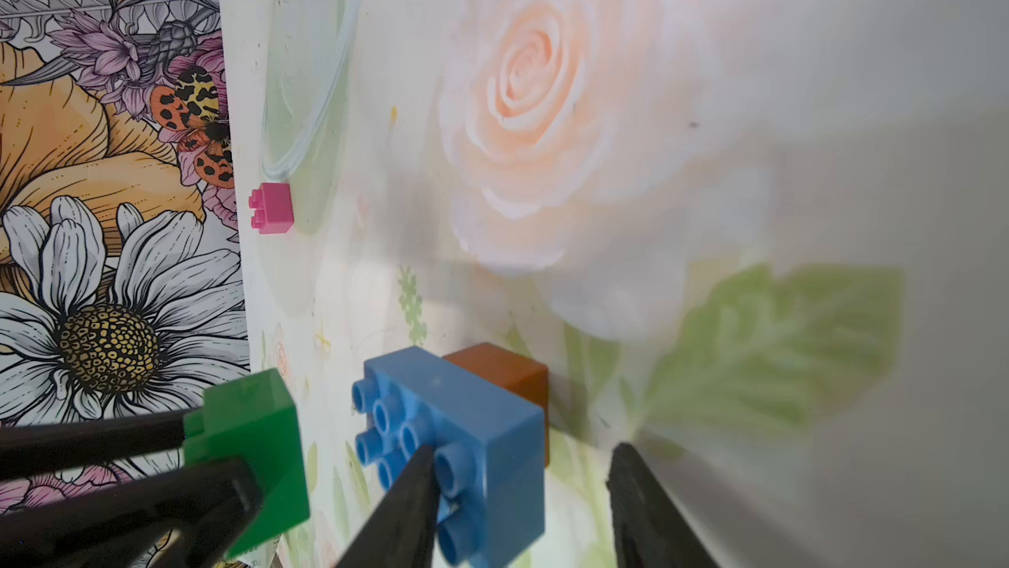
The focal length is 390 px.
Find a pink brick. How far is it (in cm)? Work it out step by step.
Pixel: (270, 209)
Edges: (269, 183), (274, 233)
Size in pixels = sqrt((274 - 269)^2 + (233 - 183)^2) = 50 px
Physical size ≈ 3.7 cm
Distance = focal length * physical size / size in pixels = 390 * 3.7 / 50 = 28.9 cm
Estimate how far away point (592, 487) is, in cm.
11.3
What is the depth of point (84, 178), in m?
0.459
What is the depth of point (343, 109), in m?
0.228
